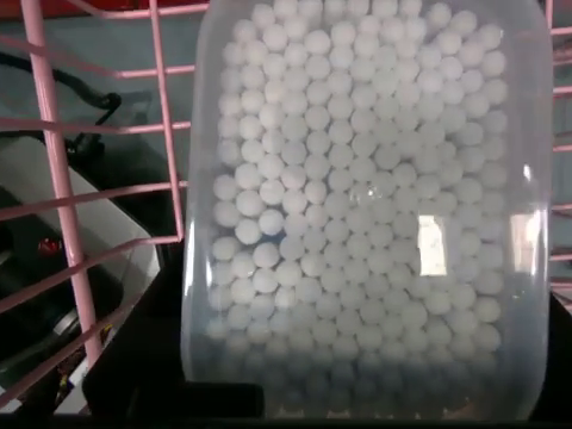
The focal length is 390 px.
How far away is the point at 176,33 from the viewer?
0.74 m

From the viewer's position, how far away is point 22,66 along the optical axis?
77.2 centimetres

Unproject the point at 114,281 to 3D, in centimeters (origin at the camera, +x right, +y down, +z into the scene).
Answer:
(-24.8, 9.7, 57.5)

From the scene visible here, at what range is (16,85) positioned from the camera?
0.79 metres

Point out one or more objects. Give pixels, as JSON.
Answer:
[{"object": "pink cart", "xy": [60, 179]}]

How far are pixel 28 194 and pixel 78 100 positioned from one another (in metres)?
0.27

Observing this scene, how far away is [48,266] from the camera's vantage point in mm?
606

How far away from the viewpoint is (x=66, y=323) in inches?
24.03

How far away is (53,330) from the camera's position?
618 millimetres

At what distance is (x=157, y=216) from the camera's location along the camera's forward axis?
695mm

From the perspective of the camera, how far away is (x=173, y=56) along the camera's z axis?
75.1cm

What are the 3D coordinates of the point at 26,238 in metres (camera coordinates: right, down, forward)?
(-0.394, 0.037, 0.609)
